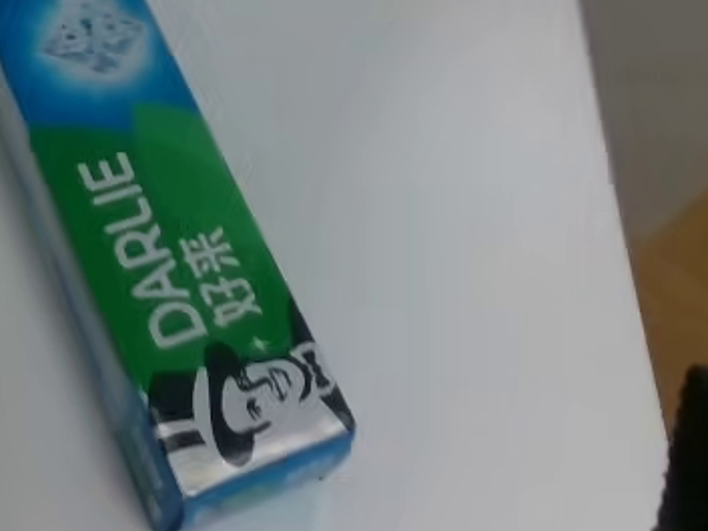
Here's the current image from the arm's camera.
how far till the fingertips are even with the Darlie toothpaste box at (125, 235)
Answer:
8.8 inches
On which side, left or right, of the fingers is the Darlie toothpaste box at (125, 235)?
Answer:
left
